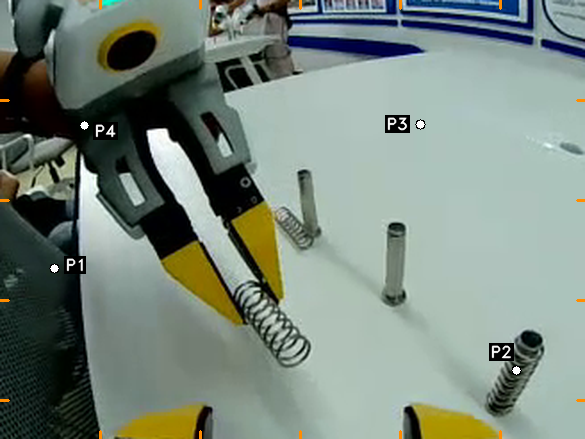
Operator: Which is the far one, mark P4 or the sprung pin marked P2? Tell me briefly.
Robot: Mark P4 is deeper.
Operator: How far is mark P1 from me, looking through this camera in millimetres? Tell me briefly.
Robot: The camera is 309 millimeters from mark P1.
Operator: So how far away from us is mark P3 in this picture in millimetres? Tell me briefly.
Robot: I'd estimate 523 millimeters.
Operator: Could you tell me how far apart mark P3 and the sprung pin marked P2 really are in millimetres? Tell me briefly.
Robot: About 446 millimeters apart.
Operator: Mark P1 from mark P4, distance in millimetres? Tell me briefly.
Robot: About 210 millimeters.
